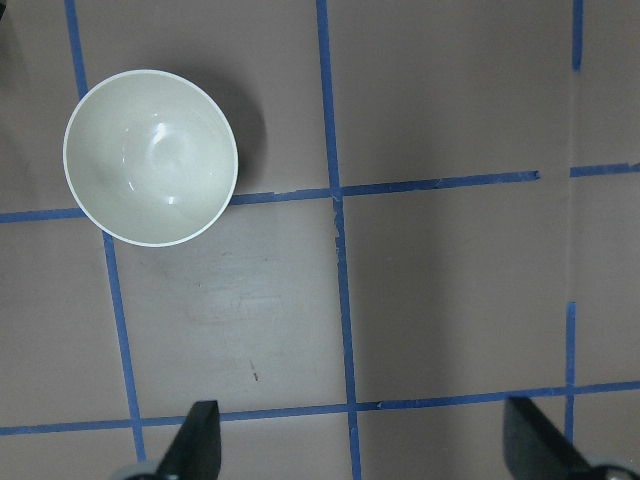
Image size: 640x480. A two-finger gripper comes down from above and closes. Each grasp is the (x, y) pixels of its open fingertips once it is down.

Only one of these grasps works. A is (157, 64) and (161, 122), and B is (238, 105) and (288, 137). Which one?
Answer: A

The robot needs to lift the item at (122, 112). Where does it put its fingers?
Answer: [[184, 137], [252, 125]]

